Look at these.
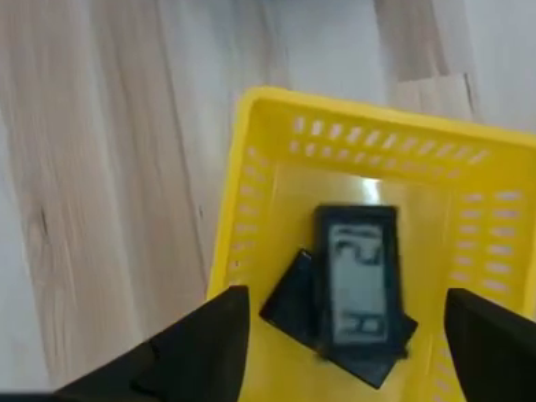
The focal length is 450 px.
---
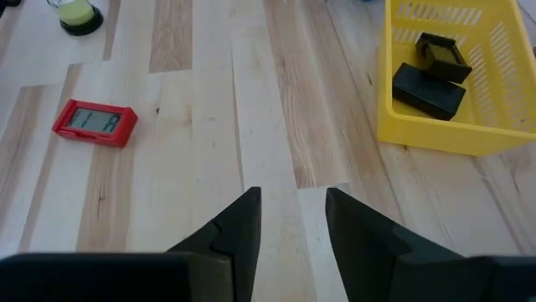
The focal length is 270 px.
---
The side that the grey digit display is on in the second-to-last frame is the right.
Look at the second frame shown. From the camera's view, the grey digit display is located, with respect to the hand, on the left.
